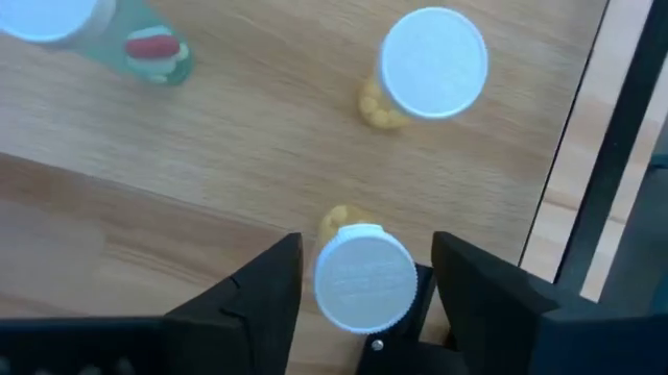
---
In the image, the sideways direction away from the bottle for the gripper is right.
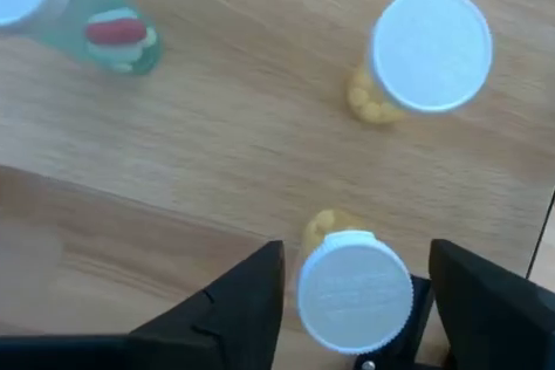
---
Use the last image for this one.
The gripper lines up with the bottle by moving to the left.
